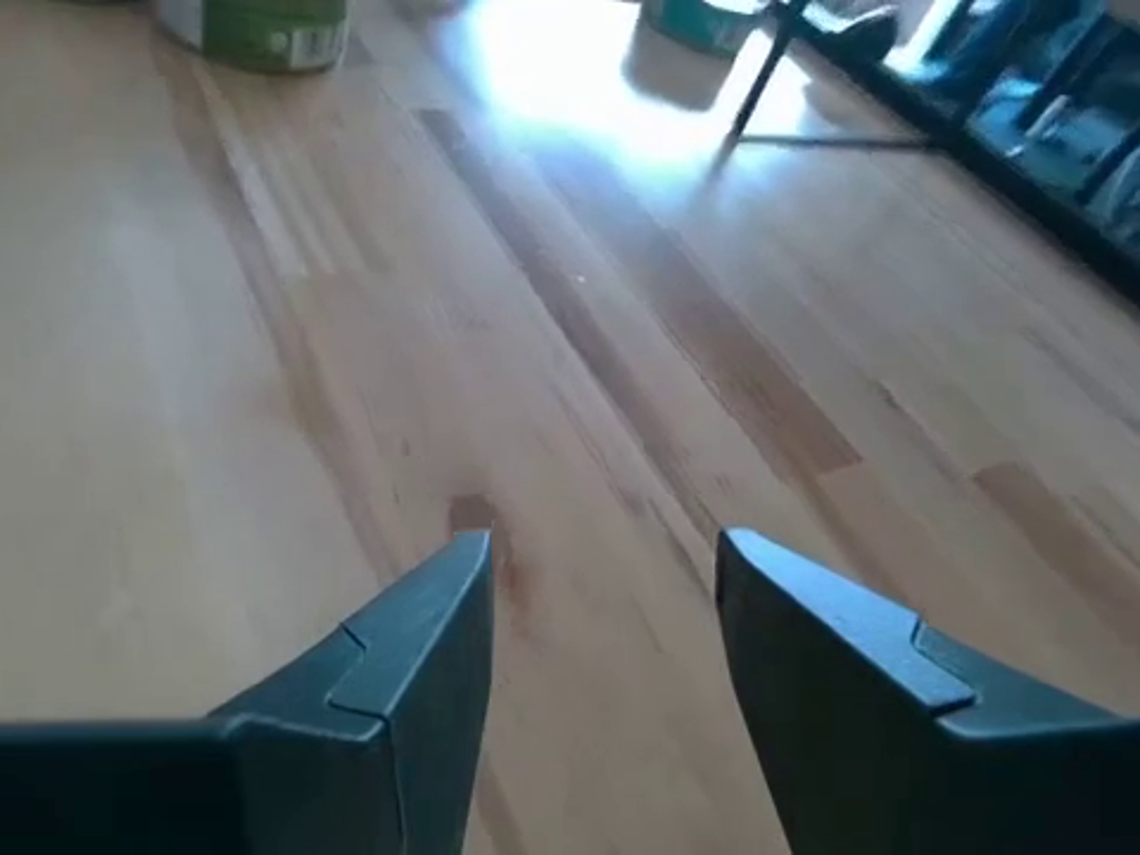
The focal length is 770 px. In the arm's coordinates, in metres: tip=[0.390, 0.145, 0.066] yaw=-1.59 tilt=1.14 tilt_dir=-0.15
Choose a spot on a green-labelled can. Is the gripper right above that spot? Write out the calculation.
Green-labelled can: at (279, 36)
Where the gripper would land: (496, 761)
Gap right in the image ~ -0.111 m
Gap up in the image ~ 0.276 m
Image right, in the arm's axes = (cos(yaw), sin(yaw)) = (cos(-1.59), sin(-1.59)) = (-0.019, -1.000)
Image up, in the arm's axes = (-sin(yaw), cos(yaw)) = (1.000, -0.019)
Move = gap right * image right + gap up * image up = -0.111 * (-0.019, -1.000) + 0.276 * (1.000, -0.019) = (0.278, 0.106) m
New position = tip + move = (0.390, 0.145) + (0.278, 0.106) = (0.668, 0.251) m
Distance to move = sqrt(0.278**2 + 0.106**2) = 0.298 m
Lined up (within 0.02 m)? 0.298 >= 0.02, so no
